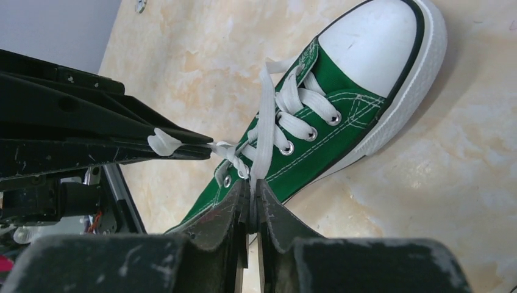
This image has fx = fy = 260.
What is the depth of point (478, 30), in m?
0.154
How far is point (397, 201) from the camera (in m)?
0.176
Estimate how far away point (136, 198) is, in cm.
42.4
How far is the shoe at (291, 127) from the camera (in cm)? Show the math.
Actual span ~ 17.9 cm
Opposite edges: (209, 182), (444, 26)
Span in pixels = sqrt((444 - 209)**2 + (182 - 26)**2) = 282 px
Distance from the camera = focal length * actual span / span in pixels = 260 * 17.9 / 282 = 16.5 cm
